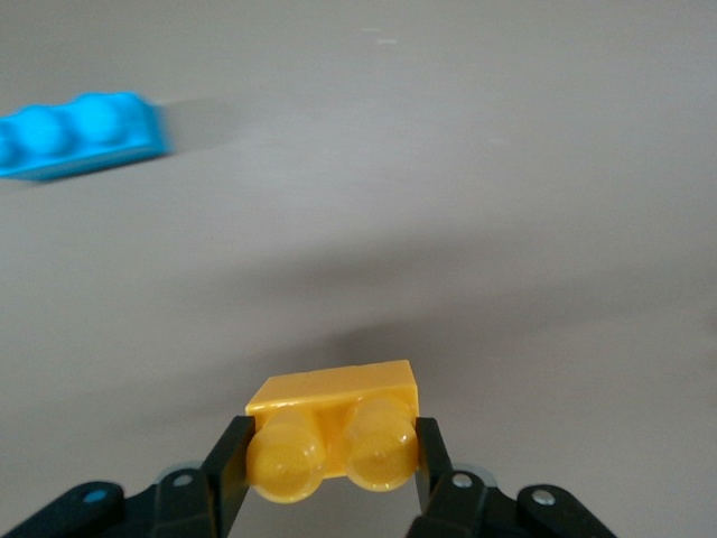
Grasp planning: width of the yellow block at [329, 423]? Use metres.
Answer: Something like 0.055 m.
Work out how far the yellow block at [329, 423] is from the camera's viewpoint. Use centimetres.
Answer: Roughly 15.7 cm from the viewpoint.
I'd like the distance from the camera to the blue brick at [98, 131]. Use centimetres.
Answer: It's roughly 24.4 cm from the lens.
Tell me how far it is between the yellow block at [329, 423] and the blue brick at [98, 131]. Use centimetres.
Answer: ~21.2 cm
